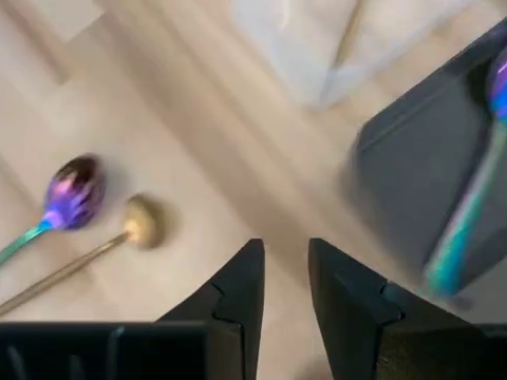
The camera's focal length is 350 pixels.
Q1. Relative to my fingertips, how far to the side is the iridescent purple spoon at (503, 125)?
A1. 16.7 cm to the right

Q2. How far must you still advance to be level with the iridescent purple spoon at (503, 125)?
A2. 15.3 cm

